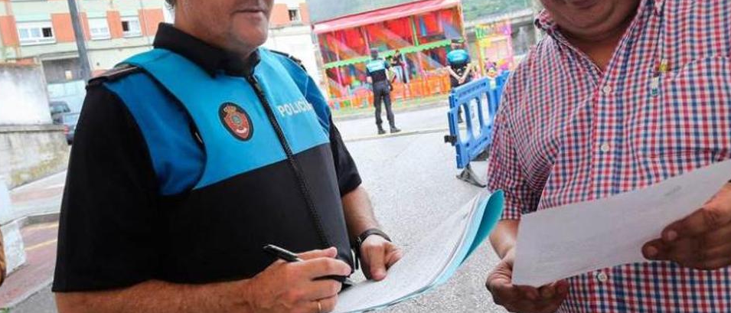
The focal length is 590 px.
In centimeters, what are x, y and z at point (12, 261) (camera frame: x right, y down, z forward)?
(-401, 119, 690)

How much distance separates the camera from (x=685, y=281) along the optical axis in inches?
43.6

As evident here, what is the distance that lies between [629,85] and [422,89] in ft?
69.7

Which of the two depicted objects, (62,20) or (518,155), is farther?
(62,20)

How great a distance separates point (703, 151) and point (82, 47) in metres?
15.4

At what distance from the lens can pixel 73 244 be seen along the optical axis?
1214 mm

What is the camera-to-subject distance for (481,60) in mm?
20755

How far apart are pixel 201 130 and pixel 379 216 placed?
5314 millimetres

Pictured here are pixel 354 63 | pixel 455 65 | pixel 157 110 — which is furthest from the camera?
pixel 354 63

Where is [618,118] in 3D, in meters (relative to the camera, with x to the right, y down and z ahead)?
(0.51, -0.08, 1.16)

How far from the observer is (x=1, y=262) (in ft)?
8.96

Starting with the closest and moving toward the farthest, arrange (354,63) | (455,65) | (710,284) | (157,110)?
(710,284), (157,110), (455,65), (354,63)

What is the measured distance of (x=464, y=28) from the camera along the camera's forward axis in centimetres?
2146

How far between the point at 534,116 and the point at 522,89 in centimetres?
13

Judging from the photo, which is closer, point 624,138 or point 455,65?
point 624,138

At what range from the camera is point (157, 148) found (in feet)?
4.16

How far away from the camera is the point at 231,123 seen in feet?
4.52

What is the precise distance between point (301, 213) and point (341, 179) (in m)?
0.43

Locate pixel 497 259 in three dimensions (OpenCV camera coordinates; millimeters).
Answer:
(1019, 792, 4483)

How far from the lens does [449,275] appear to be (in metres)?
1.00

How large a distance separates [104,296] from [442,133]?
11028 mm

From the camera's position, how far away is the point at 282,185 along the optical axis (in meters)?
1.41

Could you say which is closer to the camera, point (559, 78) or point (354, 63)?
point (559, 78)
